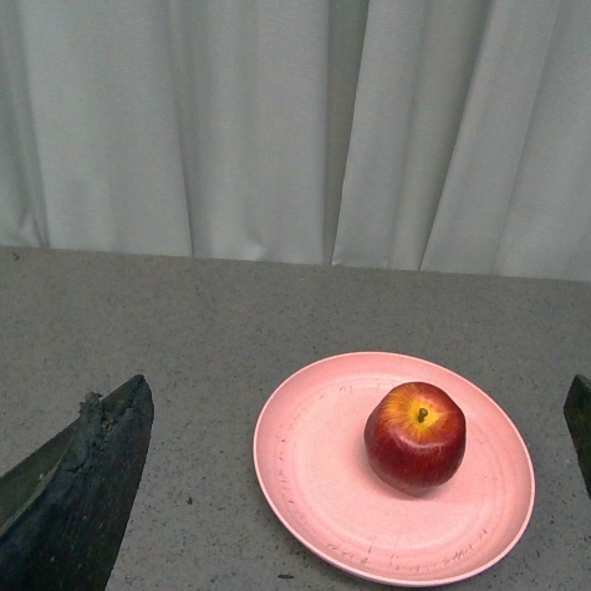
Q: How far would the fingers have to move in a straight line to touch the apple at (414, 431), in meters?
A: 0.284
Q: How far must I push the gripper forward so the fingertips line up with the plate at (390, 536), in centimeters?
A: 15.2
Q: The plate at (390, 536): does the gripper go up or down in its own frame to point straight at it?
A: down
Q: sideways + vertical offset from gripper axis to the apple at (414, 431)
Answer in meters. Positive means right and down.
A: [0.069, 0.199]
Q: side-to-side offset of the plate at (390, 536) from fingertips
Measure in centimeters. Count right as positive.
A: 5.1
